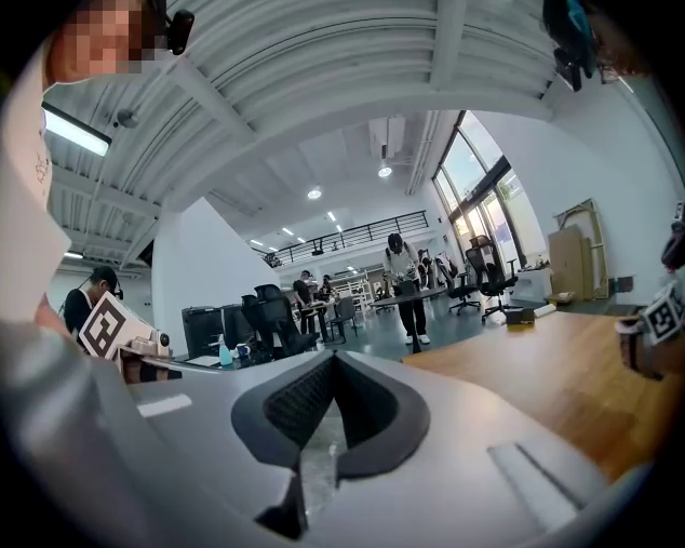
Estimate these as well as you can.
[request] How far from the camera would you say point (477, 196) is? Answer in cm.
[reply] 329.9 cm.
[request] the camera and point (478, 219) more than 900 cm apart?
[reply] No.
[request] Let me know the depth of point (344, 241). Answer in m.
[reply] 6.837 m.
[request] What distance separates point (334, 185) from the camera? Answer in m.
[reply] 6.347 m.
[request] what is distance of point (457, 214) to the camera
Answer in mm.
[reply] 4424 mm.
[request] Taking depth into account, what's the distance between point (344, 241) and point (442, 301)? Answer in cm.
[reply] 439.5 cm.
